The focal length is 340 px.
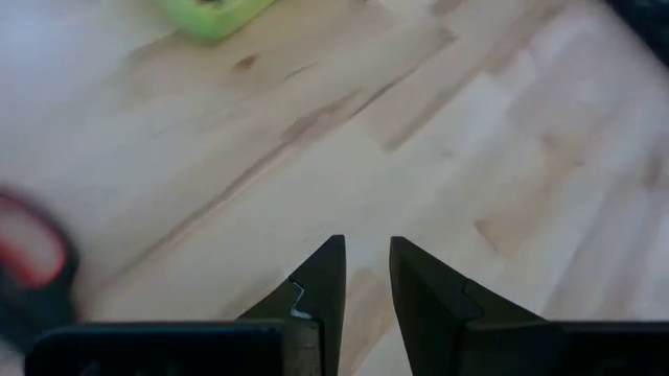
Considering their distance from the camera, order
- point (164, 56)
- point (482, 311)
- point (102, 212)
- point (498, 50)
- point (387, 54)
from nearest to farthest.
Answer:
point (482, 311)
point (102, 212)
point (164, 56)
point (387, 54)
point (498, 50)

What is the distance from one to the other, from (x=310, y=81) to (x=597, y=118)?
330 mm

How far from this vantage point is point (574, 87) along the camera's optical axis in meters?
0.38

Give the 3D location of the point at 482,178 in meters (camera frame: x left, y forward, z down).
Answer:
(-0.128, 0.297, -0.012)

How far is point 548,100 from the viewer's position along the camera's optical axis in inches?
14.13

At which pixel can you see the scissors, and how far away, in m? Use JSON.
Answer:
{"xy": [65, 259], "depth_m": 0.181}

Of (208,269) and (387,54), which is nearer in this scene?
(208,269)

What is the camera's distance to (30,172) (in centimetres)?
19.3

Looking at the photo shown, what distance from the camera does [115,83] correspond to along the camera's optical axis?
223mm

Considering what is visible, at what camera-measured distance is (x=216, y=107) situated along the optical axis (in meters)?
0.24

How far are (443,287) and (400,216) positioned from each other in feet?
0.63

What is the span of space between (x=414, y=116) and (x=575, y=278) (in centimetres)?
20.2

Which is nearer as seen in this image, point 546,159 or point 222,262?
point 222,262

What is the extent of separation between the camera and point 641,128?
0.40 metres

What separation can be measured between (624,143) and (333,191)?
356mm

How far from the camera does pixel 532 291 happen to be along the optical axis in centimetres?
27.8

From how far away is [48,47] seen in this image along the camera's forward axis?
0.22 metres

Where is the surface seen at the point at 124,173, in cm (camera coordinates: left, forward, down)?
(13.2, 20.8, -1.1)
